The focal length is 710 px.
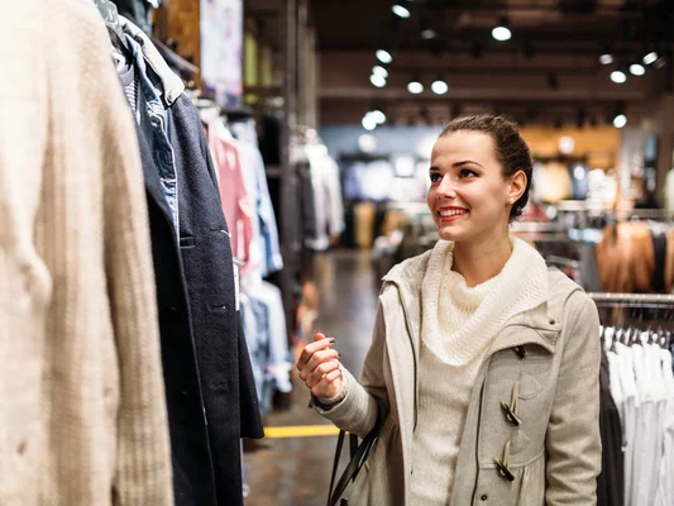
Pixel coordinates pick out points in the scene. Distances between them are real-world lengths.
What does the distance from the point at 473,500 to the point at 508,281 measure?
1.57ft

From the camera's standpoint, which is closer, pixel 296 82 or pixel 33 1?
pixel 33 1

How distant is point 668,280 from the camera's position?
6.56 meters

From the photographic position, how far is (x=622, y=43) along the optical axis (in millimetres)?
13829

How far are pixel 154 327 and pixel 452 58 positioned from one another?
646 inches

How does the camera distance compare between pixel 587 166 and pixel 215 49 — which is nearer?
pixel 215 49

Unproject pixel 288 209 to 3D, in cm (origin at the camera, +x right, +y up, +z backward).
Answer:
(-35, 31, -514)

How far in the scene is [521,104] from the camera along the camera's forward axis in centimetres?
1765

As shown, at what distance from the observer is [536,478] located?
1.57 meters

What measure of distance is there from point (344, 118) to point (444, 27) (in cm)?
613

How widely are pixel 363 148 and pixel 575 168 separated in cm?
539

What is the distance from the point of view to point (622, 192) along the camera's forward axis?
53.0 feet

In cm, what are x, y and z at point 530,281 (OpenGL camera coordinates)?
(44, -6, -161)

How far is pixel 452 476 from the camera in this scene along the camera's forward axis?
61.8 inches

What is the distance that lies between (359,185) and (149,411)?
17.7m

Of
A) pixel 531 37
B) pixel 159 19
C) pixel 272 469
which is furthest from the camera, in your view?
pixel 531 37

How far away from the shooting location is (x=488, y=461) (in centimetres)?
153

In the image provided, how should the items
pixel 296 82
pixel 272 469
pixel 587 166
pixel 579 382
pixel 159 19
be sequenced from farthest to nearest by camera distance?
pixel 587 166
pixel 296 82
pixel 272 469
pixel 159 19
pixel 579 382

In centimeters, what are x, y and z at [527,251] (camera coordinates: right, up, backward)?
(45, 0, -169)

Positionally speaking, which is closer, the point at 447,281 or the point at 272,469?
the point at 447,281

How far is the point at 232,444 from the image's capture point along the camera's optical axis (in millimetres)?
1492

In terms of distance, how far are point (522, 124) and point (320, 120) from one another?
17.3 ft

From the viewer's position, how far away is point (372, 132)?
19.2 metres
